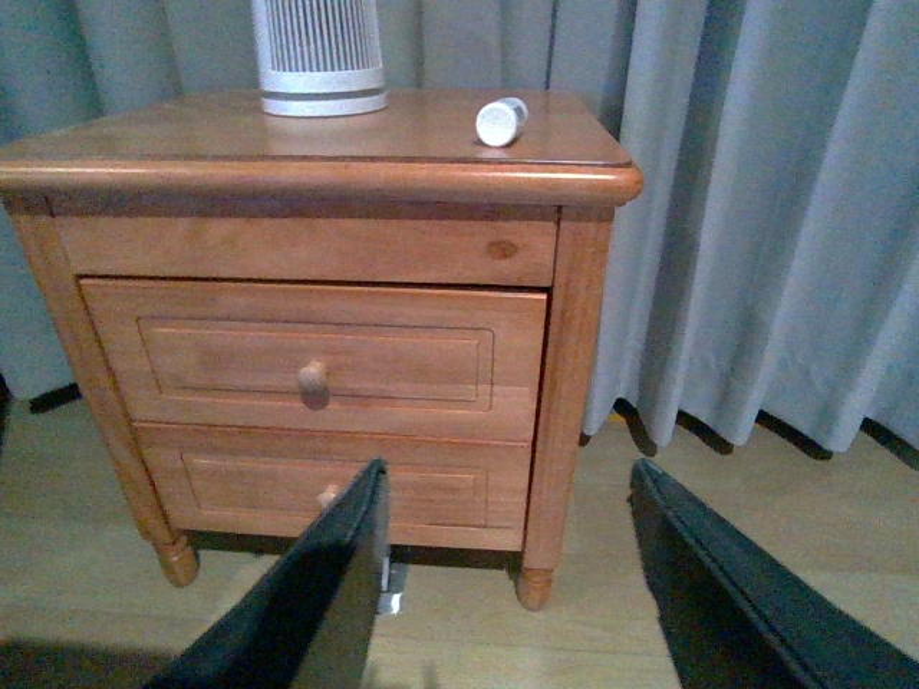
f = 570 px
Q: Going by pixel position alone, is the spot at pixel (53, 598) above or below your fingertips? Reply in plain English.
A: In the image, the spot at pixel (53, 598) is below the fingertips.
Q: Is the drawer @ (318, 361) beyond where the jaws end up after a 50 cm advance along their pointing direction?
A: no
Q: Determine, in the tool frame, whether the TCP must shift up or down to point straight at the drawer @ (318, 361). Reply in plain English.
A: For pointing at the drawer @ (318, 361), the required vertical shift in the tool frame is down.
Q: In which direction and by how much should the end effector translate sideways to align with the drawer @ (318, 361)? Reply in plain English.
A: Measured left/right from the fingertips, the drawer @ (318, 361) sits 5.1 in left.
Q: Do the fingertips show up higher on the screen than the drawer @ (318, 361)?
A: No.
